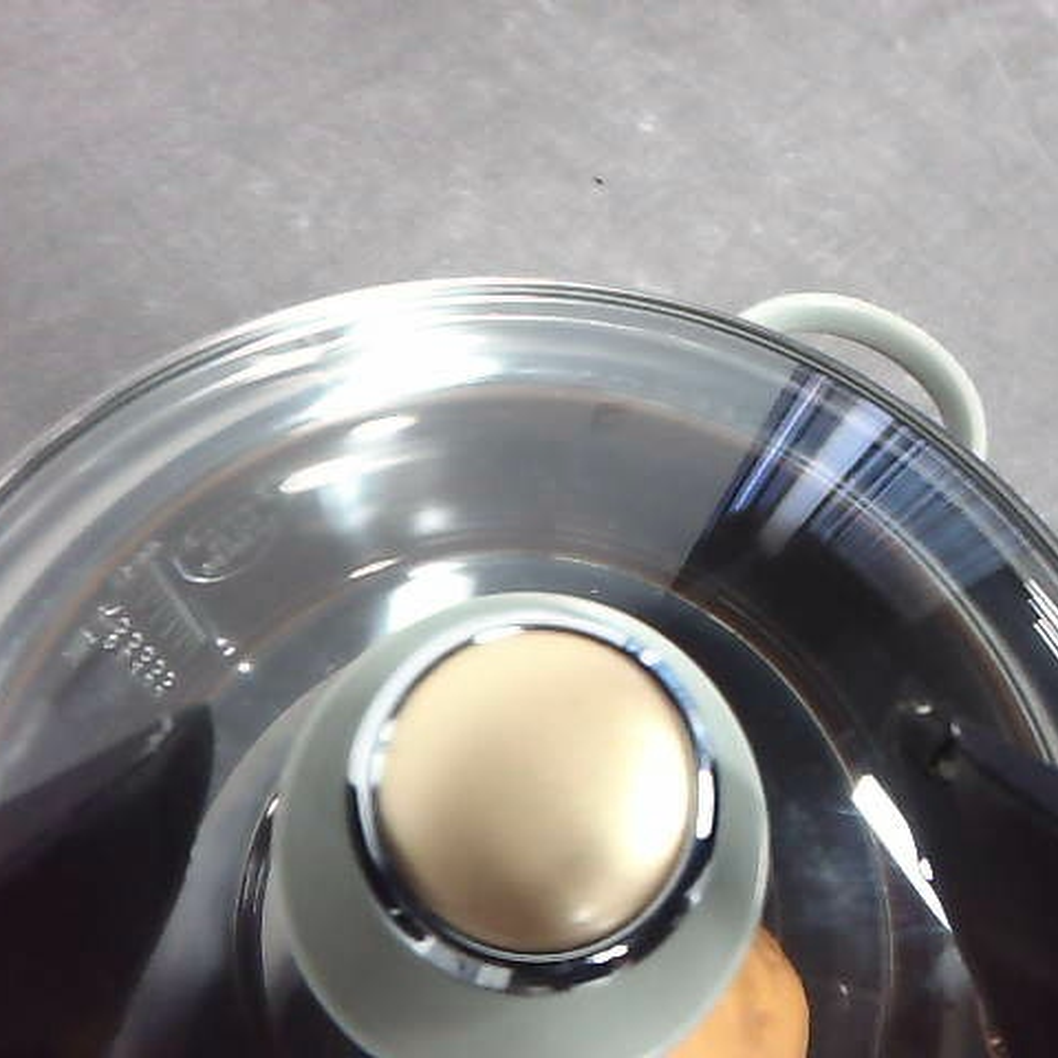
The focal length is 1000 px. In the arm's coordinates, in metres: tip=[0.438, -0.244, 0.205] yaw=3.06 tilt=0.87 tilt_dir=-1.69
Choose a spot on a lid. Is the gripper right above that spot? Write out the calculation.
Lid: at (373, 461)
Spot straight below the gripper: (553, 732)
Gap right in the picture ≈ -0.038 m
Gap up in the picture ≈ 0.084 m
Picture right, in the arm's axes = (cos(yaw), sin(yaw)) = (cos(3.06), sin(3.06)) = (-0.997, 0.082)
Picture up, in the arm's axes = (-sin(yaw), cos(yaw)) = (-0.082, -0.997)
Move = gap right × picture right + gap up × picture up = -0.038 × (-0.997, 0.082) + 0.084 × (-0.082, -0.997) = (0.031, -0.087) m
Goal = tip + move = (0.438, -0.244) + (0.031, -0.087) = (0.469, -0.331) m
Distance to move = √(0.031² + (-0.087)²) = 0.092 m
Lined up (within 0.02 m)? 0.092 ≥ 0.02, so no
